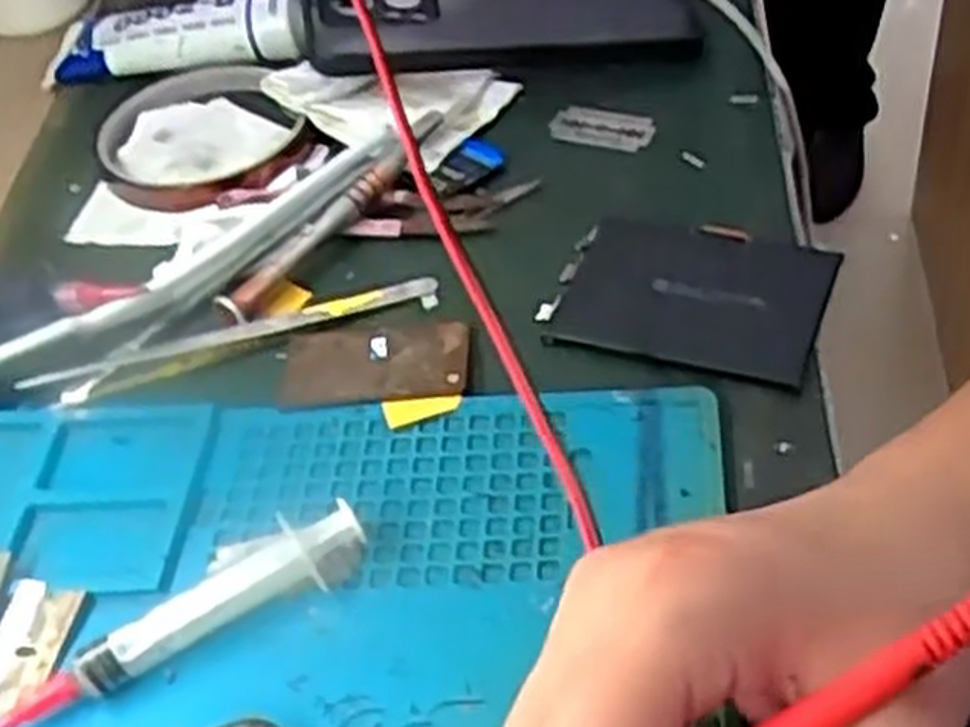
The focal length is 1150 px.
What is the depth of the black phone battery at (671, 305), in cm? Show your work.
Edges: (562, 272), (821, 325)
Physical size ≈ 8.9 cm
Size in the image = √((821 - 562)² + (325 - 272)²) = 264 px
Distance from the camera = focal length · physical size / size in the image = 1150 · 8.9 / 264 = 38.8 cm
